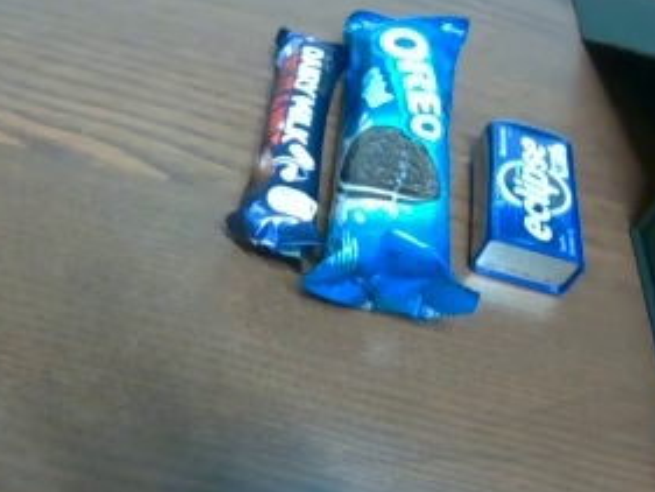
<question>Check: pixel (162,406) nearer than 52cm to camera?
(A) Yes (B) No</question>
<answer>A</answer>
<question>How far is pixel (551,5) from me, looking through this camera?
(A) 27.2cm (B) 170.8cm (C) 50.2cm (D) 92.6cm</question>
<answer>C</answer>
<question>Could you estimate how far pixel (430,94) is from the camera?
(A) 54.6cm (B) 19.1cm (C) 11.3cm (D) 32.3cm</question>
<answer>D</answer>
<question>For this image, determine the depth of pixel (562,38).
(A) 47.7cm (B) 22.7cm</question>
<answer>A</answer>
<question>depth of pixel (92,59)
(A) 34.8cm (B) 51.6cm</question>
<answer>A</answer>
<question>What's the camera depth reading for pixel (108,222)?
(A) 55.5cm (B) 7.3cm (C) 14.3cm (D) 28.2cm</question>
<answer>D</answer>
